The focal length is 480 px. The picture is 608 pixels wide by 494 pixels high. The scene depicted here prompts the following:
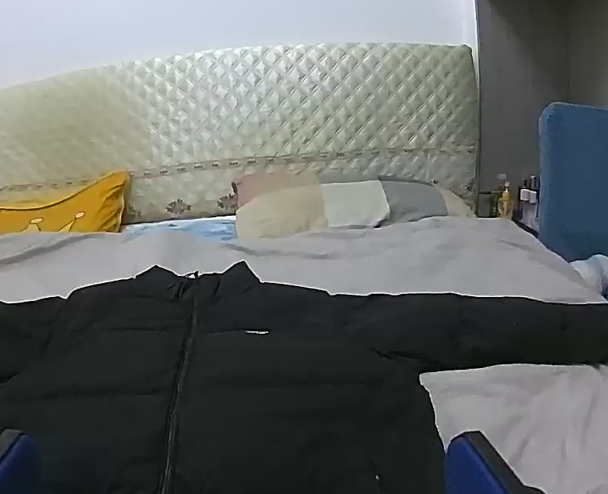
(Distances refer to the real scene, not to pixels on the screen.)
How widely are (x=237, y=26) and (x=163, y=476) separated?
1378 mm

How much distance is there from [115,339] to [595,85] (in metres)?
1.565

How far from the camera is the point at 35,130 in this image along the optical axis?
1.390 metres

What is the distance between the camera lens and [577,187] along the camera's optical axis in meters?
1.121

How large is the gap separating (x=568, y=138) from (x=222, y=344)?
1.011m

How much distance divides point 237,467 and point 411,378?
248 mm

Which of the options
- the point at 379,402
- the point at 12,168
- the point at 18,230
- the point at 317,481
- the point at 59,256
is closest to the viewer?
the point at 317,481

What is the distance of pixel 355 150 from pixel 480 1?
0.678m

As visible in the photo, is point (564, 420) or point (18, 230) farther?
point (18, 230)

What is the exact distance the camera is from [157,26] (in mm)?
1403

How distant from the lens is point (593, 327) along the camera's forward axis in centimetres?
64.6

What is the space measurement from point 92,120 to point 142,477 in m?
1.291

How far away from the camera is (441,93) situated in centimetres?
144.0

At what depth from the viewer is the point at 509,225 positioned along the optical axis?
1.177 meters

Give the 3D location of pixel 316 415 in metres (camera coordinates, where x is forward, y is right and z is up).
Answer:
(0.489, 0.015, -0.177)

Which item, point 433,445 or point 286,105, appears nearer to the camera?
point 433,445

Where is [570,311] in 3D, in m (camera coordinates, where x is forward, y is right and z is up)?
(0.673, 0.424, -0.089)

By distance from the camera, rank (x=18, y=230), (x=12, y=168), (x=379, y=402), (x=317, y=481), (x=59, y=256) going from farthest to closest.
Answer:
(x=12, y=168)
(x=18, y=230)
(x=59, y=256)
(x=379, y=402)
(x=317, y=481)

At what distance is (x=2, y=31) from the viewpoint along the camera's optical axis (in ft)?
4.424

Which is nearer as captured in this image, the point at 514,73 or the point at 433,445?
the point at 433,445

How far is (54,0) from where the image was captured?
4.387 feet

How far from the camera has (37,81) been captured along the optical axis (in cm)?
135.8

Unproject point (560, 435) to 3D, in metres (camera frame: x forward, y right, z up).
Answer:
(0.488, 0.316, -0.213)
